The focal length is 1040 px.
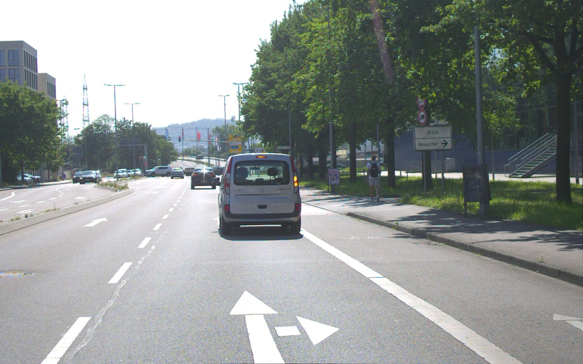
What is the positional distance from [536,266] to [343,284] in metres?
3.17

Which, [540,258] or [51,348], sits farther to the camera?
[540,258]

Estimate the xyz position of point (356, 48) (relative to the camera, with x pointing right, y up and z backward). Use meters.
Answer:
(3.25, 6.29, -50.88)

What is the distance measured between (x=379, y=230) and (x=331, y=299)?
12.6 m

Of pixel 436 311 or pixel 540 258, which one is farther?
pixel 540 258

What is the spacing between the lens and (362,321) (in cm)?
981

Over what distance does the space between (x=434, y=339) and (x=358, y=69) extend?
140 ft

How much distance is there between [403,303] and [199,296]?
7.90ft

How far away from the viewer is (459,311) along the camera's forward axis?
34.1ft

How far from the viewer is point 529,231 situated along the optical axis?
2018 cm

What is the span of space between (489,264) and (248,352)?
7506mm

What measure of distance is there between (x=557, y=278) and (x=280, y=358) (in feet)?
21.1

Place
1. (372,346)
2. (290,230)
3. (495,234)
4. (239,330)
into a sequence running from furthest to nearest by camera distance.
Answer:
(290,230) → (495,234) → (239,330) → (372,346)

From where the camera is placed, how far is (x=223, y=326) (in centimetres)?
964

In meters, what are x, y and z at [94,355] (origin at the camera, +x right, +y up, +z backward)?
(-1.54, -1.39, -8.22)

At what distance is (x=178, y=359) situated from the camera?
815 centimetres

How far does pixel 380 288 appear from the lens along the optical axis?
12.4 meters

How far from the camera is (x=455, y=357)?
26.7 ft

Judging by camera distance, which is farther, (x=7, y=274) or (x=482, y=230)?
(x=482, y=230)

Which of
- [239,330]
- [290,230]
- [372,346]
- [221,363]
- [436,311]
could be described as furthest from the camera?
[290,230]

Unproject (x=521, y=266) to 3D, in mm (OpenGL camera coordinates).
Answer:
(3366, -1268, -15086)

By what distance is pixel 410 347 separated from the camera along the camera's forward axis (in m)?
8.36

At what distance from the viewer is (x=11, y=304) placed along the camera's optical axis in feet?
37.1
